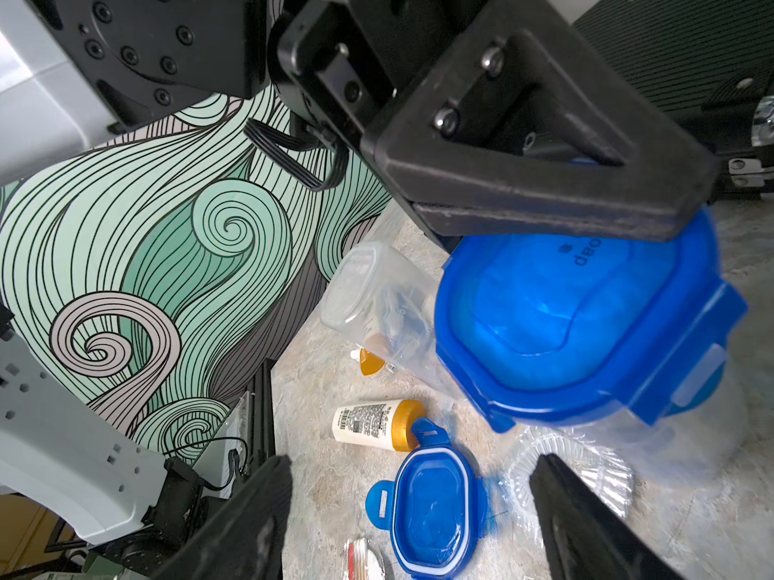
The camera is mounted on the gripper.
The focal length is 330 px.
What distance is the black case seen at x=686, y=45 from the robot's fingertips in centimeters? Answer: 30.5 centimeters
Distance the end effector must still advance to draw even with the lid seen at x=581, y=322 in centimeters? Answer: 1.6 centimeters
how much up/down does the arm need to go, in the gripper's frame, to face the lid seen at x=581, y=322 straight on
I need it in centimeters. Answer: 3.9 centimeters up
quick check: the lid seen at x=581, y=322 left or right of the tool tip Answer: right
